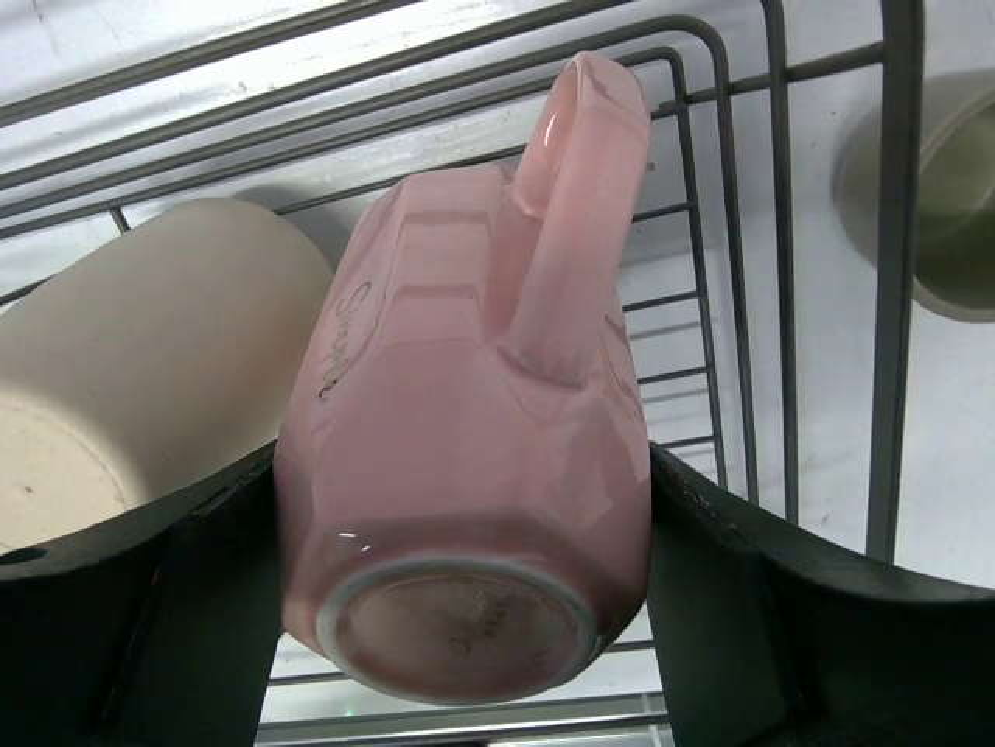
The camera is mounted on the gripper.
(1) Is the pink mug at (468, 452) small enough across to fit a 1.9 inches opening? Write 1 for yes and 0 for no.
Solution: 0
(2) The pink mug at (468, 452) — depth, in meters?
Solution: 0.093 meters
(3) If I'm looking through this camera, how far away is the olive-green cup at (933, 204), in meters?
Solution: 0.199 meters
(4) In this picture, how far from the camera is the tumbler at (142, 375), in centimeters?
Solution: 13.0 centimeters
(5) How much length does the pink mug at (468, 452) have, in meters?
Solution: 0.112 meters
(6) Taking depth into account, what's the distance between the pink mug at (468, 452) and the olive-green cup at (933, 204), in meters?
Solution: 0.195 meters
